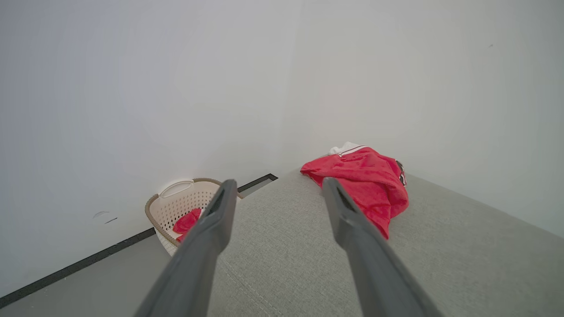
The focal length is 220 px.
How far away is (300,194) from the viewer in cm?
40.5

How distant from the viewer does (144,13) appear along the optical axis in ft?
1.53

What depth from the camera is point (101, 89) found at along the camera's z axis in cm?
46.5

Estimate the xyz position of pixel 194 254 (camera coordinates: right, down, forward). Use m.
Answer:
(-0.027, 0.032, 0.067)

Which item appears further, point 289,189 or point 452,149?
point 452,149

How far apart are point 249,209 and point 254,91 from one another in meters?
0.53

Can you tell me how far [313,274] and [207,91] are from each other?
575mm

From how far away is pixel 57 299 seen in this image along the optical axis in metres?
0.49

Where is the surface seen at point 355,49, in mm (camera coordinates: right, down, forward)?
(243, -332, 697)

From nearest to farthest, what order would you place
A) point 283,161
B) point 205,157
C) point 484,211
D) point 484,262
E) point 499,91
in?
point 484,262
point 484,211
point 499,91
point 205,157
point 283,161

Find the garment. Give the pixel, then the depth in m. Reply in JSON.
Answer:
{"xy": [365, 185], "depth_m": 0.336}

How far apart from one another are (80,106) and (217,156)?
1.354 feet

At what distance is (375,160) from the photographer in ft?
1.22

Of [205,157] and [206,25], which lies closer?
[206,25]

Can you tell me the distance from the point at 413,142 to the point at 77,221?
0.96 metres

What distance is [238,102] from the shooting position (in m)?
0.76

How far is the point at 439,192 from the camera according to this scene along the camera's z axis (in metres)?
0.47

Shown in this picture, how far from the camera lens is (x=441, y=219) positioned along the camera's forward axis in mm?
365
